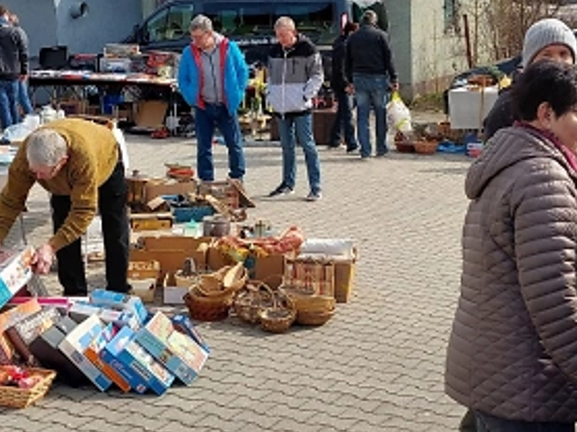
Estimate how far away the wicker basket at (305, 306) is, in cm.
725.0
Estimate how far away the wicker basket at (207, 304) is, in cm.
739.1
